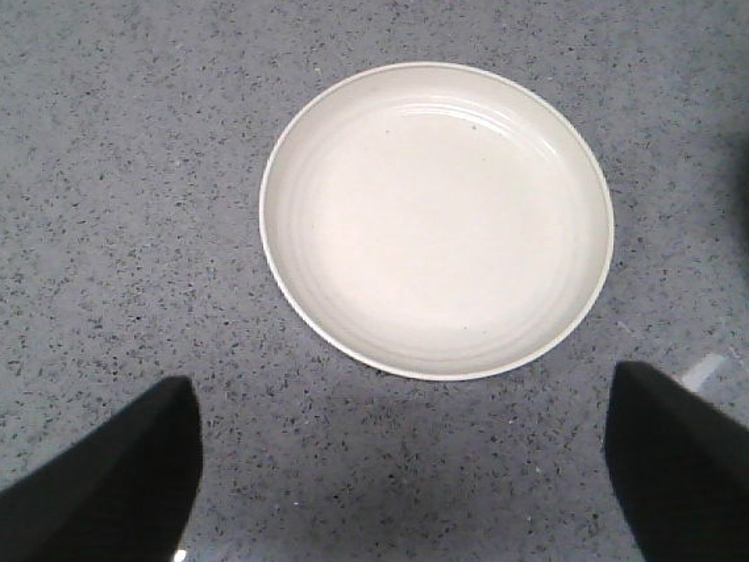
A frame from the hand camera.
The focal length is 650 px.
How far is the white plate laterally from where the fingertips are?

0.024 m to the right

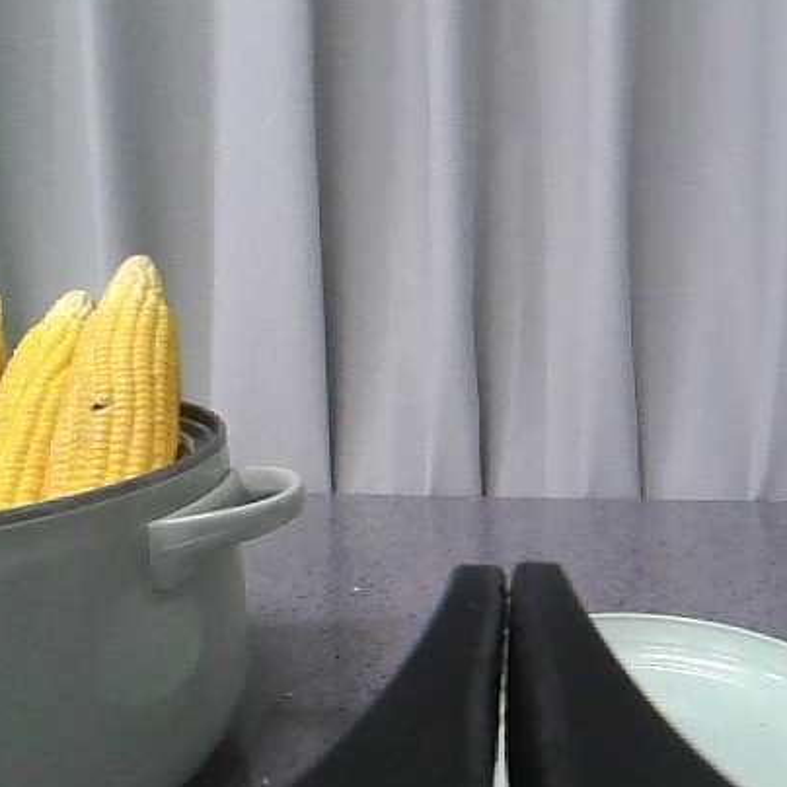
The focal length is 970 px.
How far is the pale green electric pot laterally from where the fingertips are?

0.137 m to the left

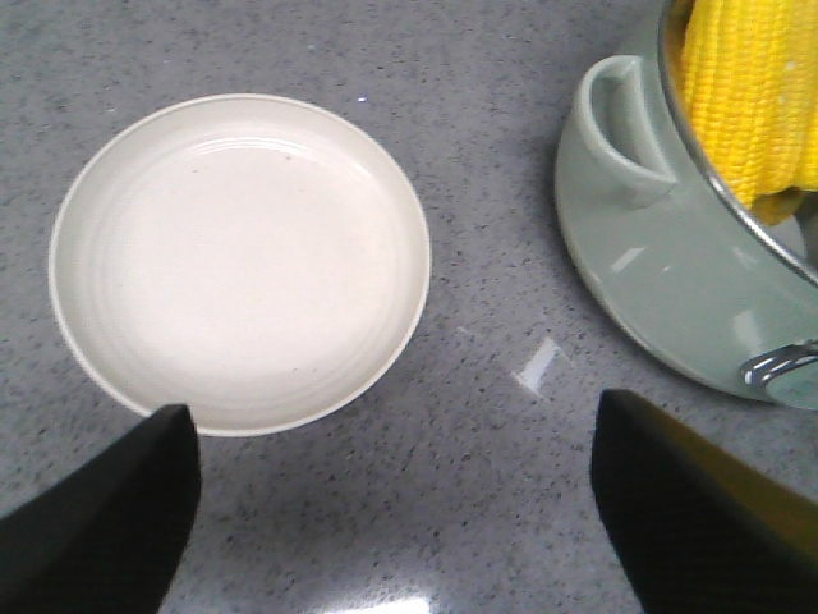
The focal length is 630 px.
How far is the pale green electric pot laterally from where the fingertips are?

0.150 m to the right

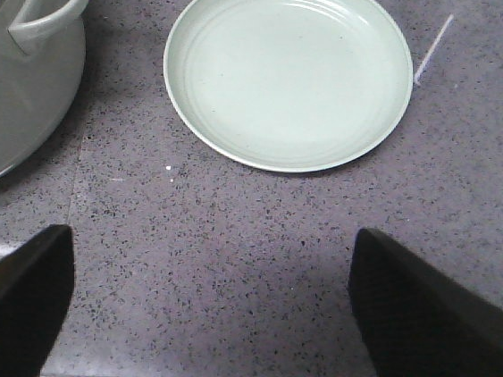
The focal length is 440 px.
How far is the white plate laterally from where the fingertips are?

0.060 m to the right

